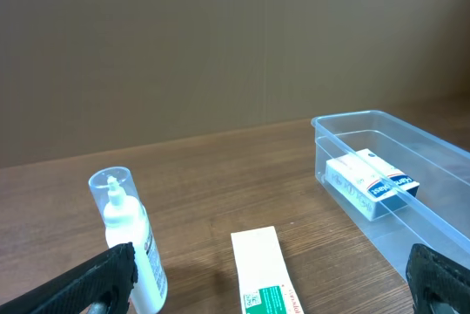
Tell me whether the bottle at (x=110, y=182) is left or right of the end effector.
I'm going with left.
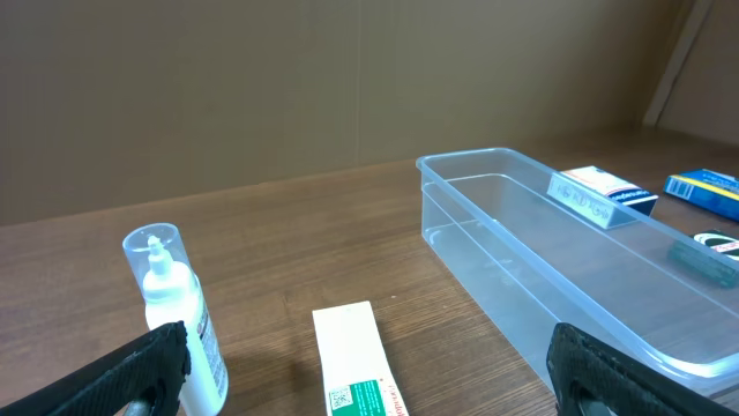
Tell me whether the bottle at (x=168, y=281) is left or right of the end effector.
I'm going with left.
